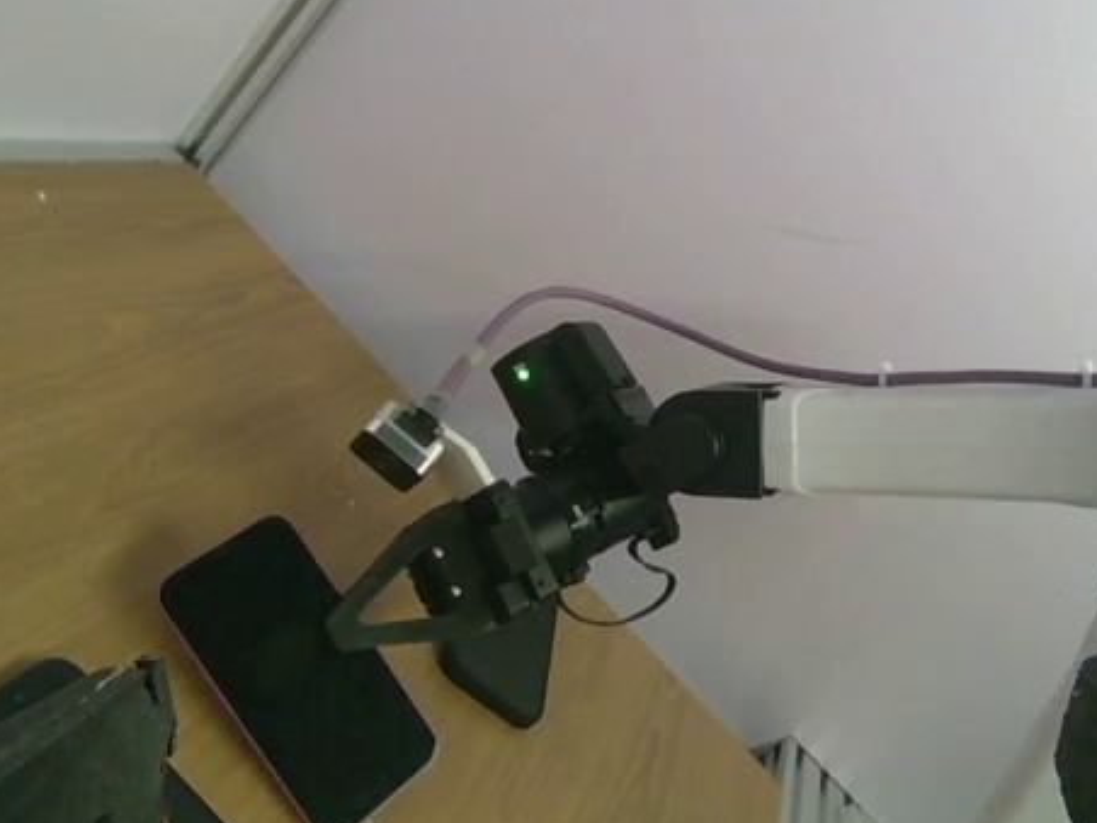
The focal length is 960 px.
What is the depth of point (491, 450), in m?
0.83
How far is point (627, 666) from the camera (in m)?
0.72
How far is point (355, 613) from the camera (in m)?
0.46
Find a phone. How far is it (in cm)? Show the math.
Position in the image: (328, 719)
Edge pixels: (214, 549), (386, 802)
Apparent span = sqrt((386 - 214)^2 + (802 - 549)^2) = 306 px
Actual span ≈ 14.3 cm
Depth = focal length * actual span / apparent span = 960 * 14.3 / 306 = 44.9 cm
